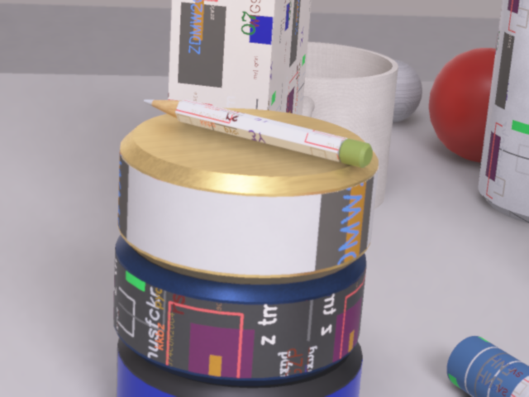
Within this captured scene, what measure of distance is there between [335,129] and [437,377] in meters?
0.119

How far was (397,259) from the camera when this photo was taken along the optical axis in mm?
584

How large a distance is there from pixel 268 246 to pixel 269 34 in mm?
124

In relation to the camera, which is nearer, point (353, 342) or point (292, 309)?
point (292, 309)

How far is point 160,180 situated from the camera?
36.2 centimetres

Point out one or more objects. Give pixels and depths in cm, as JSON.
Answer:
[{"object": "can", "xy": [242, 203], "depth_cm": 35.4}]

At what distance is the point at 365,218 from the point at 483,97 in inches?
13.61

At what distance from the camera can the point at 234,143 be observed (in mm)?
387

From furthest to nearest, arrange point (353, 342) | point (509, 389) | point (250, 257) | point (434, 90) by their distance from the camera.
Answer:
point (434, 90) → point (509, 389) → point (353, 342) → point (250, 257)

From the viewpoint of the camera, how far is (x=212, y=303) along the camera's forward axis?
1.201 ft

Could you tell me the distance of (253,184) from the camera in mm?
355

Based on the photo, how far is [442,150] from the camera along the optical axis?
766mm

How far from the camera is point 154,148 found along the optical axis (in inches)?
14.79

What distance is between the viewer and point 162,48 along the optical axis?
4.282m

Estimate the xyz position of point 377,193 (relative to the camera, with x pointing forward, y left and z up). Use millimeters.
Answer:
(650, -61, 2)

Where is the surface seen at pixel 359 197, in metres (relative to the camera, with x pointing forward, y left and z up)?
(0.373, -0.030, 0.000)

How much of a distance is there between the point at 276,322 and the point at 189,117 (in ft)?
0.254

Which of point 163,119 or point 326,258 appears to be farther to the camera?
point 163,119
